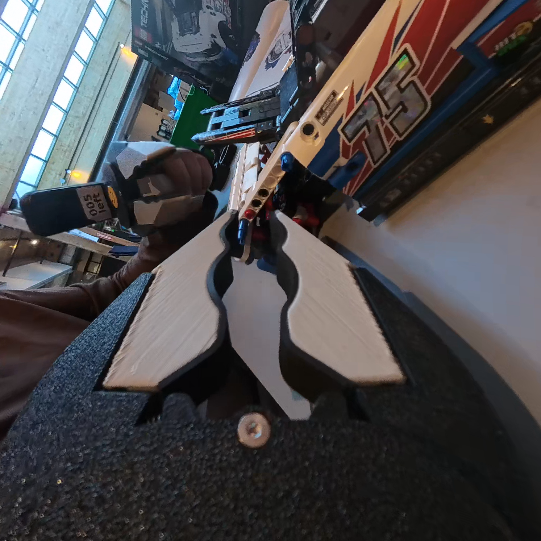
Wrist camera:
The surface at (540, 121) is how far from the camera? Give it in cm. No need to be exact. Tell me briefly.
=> The surface at (540, 121) is at a depth of 9 cm.
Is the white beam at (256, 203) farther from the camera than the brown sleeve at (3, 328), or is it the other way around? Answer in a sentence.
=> In terms of distance to the camera, between the white beam at (256, 203) and the brown sleeve at (3, 328) the larger belongs to the brown sleeve.
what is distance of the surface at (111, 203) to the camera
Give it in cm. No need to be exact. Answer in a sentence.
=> The surface at (111, 203) lies at roughly 33 cm from the camera.
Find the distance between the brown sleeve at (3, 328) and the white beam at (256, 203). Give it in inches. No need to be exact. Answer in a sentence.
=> The distance from the brown sleeve at (3, 328) to the white beam at (256, 203) is 14 in.
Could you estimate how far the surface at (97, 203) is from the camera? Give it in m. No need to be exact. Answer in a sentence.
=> The surface at (97, 203) lies at roughly 0.32 m from the camera.
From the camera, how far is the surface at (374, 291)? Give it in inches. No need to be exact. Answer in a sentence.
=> Measured from the camera, the surface at (374, 291) is 4 in away.
